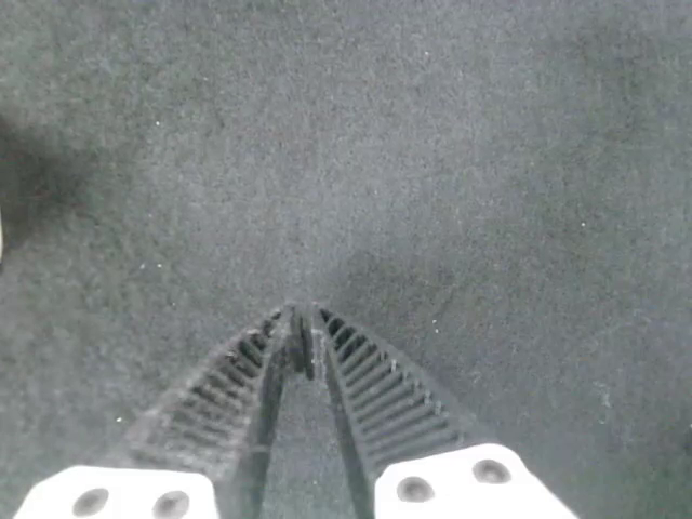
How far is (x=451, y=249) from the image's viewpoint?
14.4cm

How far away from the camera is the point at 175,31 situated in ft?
0.464

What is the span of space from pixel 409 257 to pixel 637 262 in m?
0.069

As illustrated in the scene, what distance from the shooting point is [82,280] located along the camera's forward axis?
13.8 centimetres

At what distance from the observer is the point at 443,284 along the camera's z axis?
0.472 ft

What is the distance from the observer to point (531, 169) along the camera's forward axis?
14.6 centimetres

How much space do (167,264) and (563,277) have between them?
116 mm

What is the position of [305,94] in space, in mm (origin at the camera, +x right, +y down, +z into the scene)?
(-10, -46, 143)

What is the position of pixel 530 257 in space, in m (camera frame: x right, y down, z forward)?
(0.056, 0.002, 0.146)

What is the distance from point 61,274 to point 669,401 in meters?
0.180

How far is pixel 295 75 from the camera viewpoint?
0.468ft

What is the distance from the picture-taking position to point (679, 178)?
0.149 meters

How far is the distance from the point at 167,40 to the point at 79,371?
9.6 cm

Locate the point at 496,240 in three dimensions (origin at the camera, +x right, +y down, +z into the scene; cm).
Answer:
(4.6, -0.3, 14.5)

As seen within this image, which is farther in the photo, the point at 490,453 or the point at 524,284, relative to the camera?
the point at 524,284

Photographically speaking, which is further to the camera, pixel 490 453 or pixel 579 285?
pixel 579 285

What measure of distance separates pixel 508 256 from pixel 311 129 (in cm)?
6.9

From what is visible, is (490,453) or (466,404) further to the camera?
(466,404)

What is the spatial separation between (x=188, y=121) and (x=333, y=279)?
2.41 inches

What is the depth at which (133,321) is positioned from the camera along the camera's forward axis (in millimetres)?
138

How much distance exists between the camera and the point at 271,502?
0.139 metres
